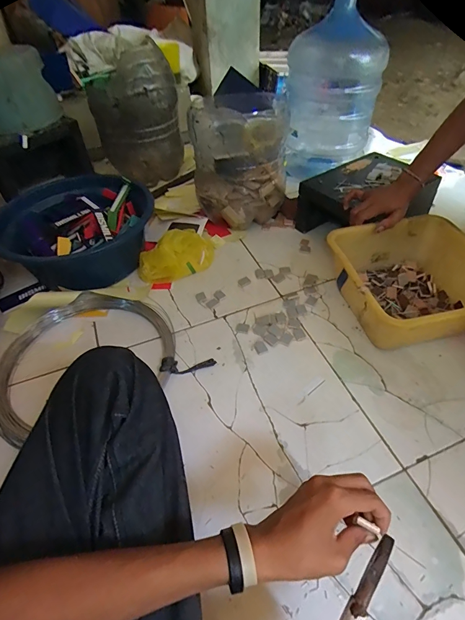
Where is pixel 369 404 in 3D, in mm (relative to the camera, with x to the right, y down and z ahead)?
(230, 159, 596)

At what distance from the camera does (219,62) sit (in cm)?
134.7

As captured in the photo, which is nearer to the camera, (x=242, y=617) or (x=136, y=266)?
(x=242, y=617)

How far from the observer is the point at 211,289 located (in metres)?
0.783

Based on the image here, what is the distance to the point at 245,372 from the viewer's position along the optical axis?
0.650 meters

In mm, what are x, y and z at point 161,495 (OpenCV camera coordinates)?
(-78, 202, 387)

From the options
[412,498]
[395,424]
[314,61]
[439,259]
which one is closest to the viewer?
[412,498]

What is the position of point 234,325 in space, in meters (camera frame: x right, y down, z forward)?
(0.003, 0.031, 0.726)

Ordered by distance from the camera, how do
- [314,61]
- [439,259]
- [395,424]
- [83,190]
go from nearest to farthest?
1. [395,424]
2. [439,259]
3. [83,190]
4. [314,61]

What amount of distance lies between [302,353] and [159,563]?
0.429m

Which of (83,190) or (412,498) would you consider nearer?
(412,498)

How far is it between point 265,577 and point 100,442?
0.204m

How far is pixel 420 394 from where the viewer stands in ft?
1.988

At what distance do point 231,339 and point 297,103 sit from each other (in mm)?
787

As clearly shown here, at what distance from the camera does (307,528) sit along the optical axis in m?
0.336

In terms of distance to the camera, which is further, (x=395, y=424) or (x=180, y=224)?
(x=180, y=224)

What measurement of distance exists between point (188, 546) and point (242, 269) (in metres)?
0.584

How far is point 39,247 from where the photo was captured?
837 millimetres

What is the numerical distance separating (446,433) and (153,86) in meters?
1.037

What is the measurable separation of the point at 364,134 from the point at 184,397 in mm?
895

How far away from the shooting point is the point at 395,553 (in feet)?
1.502

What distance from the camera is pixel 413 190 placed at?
0.723 meters

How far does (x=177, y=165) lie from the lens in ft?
3.744
